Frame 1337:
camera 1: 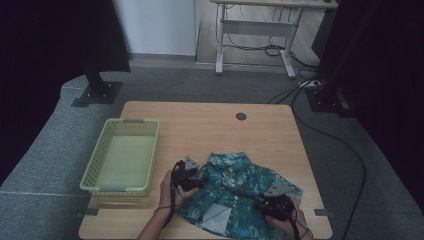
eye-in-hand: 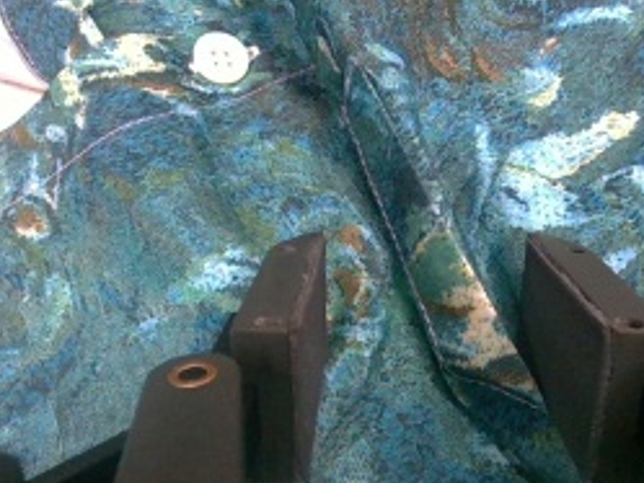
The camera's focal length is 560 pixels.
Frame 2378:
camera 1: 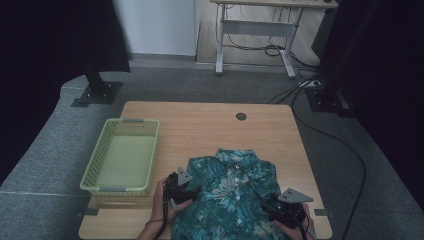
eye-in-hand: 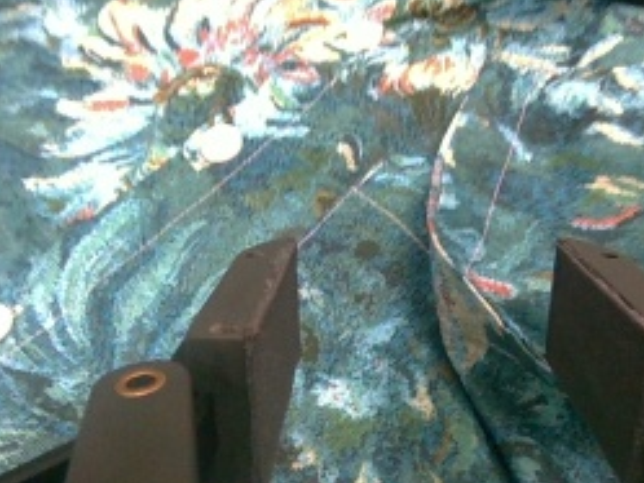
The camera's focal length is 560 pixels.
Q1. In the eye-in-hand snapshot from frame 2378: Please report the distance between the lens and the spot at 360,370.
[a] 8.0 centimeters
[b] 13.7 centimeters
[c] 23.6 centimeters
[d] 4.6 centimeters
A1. [b]

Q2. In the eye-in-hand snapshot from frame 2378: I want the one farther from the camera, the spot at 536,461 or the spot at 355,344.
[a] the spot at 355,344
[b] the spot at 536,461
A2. [a]

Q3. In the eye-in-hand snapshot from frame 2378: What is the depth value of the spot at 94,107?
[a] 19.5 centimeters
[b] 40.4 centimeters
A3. [a]

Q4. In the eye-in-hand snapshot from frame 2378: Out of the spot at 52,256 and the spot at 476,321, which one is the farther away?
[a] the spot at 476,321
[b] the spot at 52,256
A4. [b]

